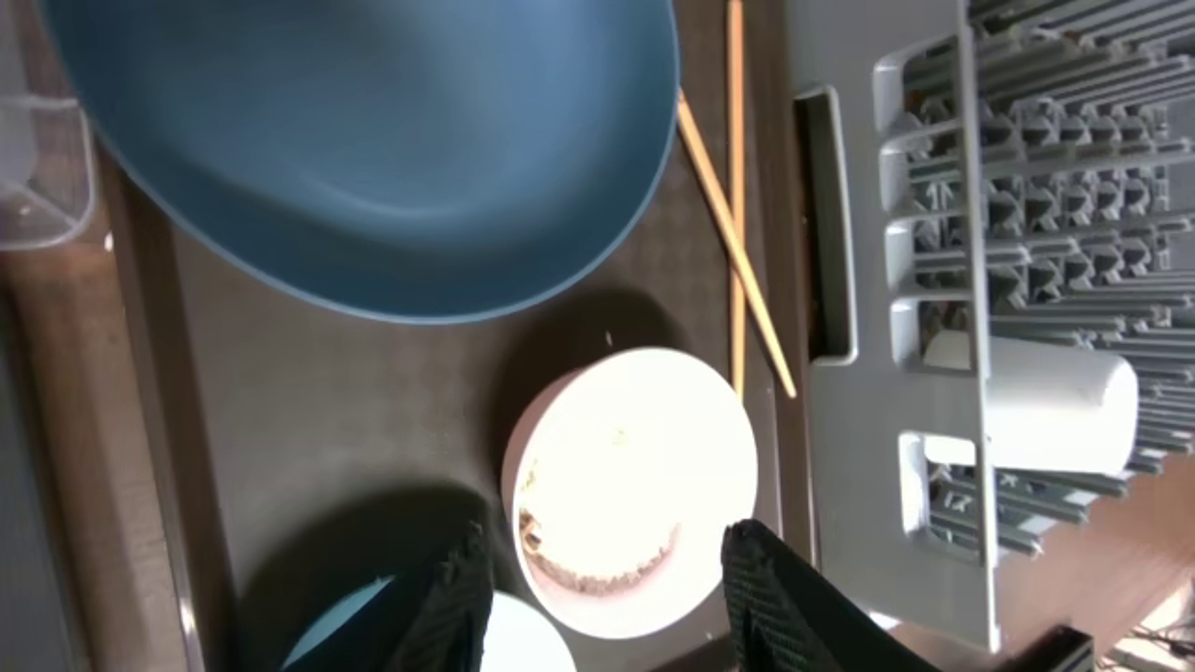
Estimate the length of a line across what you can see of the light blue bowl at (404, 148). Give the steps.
True size ≈ 17.7 cm
Edges: (122, 161), (663, 161)
Size in pixels = 663 - 122 = 541 px
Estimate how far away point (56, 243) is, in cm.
19.0
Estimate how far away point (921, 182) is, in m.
0.30
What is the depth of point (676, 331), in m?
0.31
